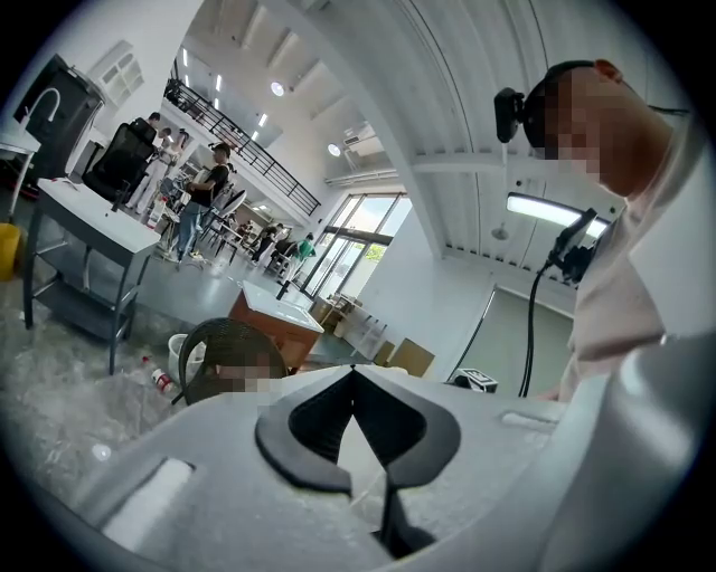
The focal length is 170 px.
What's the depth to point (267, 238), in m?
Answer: 5.19
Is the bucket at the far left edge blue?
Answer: No, the bucket at the far left edge is yellow.
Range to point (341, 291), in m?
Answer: 4.79
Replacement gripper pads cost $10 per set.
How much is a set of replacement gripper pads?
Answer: $10 per set
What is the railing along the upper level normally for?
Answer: It keeps people from falling off the upper level.
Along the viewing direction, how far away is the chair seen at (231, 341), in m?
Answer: 0.76
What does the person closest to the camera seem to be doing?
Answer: They seem to be looking down and working the gripper while wearing a head-mounted device.
